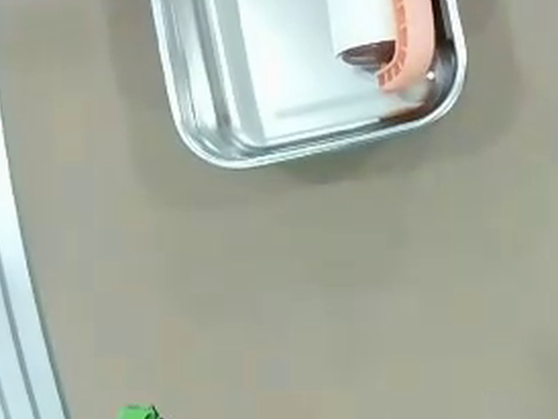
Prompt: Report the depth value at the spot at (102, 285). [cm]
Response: Roughly 38.8 centimeters.

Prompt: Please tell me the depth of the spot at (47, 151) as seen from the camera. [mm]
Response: Its depth is about 392 millimeters.

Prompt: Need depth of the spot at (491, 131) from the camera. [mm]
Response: Its depth is about 343 millimeters.

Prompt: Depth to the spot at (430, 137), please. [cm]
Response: It's about 34.9 centimeters away.

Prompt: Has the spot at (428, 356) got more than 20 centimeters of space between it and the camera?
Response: yes

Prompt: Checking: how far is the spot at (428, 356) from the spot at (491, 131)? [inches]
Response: Straight line: 4.5 inches.

